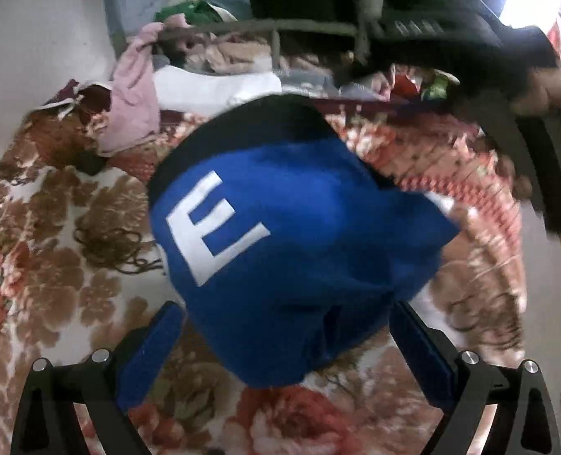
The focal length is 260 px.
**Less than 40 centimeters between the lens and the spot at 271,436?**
Yes.

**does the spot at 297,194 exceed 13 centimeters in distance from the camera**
Yes.

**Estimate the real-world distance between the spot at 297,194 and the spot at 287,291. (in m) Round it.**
Around 0.11 meters, point to point.

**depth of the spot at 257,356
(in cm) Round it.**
It's 17 centimeters away.

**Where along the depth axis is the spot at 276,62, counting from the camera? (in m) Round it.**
Depth: 0.54 meters.

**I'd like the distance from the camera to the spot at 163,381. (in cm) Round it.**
It's about 23 centimeters away.

